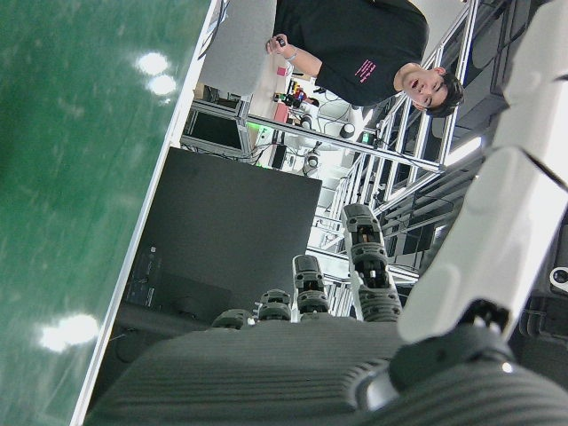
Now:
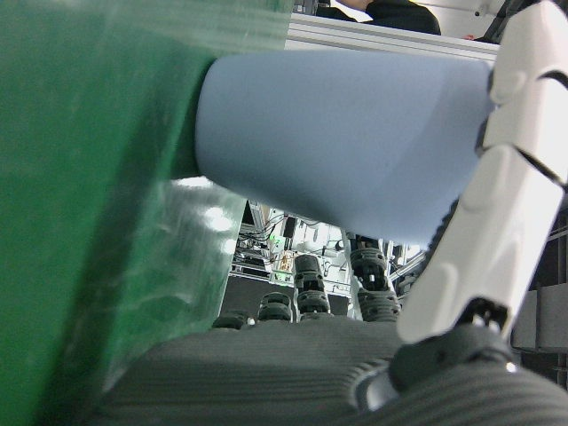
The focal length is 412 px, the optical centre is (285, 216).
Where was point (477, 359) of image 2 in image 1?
on the gripper
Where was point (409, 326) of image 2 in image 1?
on the gripper
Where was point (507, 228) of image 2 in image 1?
moved
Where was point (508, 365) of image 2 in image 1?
on the gripper
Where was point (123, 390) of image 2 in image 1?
on the gripper
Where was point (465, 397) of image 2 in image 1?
on the gripper
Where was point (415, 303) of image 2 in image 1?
on the gripper
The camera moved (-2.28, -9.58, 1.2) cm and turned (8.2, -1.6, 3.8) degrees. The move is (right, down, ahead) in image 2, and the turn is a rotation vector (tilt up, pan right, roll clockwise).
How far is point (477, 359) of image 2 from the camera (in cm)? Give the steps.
Match in image 1: it moves with the camera, so can't triangulate
Estimated depth ≈ 6.5 cm
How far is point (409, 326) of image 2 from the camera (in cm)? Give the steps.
Match in image 1: it moves with the camera, so can't triangulate
Estimated depth ≈ 7.5 cm
